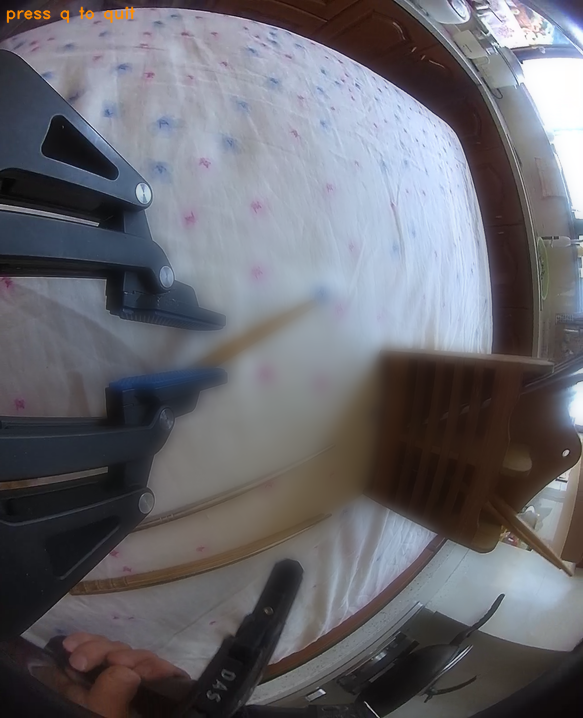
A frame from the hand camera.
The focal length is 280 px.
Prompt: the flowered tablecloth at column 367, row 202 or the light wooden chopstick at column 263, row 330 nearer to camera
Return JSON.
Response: {"value": "light wooden chopstick"}

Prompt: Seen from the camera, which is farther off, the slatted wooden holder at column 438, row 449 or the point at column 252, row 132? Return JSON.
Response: {"value": "slatted wooden holder at column 438, row 449"}

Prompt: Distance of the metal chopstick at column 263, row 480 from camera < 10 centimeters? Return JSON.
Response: {"value": false}

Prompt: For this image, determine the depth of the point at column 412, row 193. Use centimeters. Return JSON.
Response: {"value_cm": 23.3}

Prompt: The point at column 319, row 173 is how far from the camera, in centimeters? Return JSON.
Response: {"value_cm": 16.5}

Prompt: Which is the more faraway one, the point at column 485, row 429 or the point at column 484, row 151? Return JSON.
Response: {"value": "point at column 484, row 151"}

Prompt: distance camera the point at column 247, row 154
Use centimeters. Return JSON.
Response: {"value_cm": 13.4}

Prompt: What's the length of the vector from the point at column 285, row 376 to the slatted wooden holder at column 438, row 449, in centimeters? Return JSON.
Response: {"value_cm": 12.7}

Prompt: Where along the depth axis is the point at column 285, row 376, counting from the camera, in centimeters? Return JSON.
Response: {"value_cm": 16.6}

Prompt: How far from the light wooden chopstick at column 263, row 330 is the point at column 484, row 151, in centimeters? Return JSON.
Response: {"value_cm": 132.7}

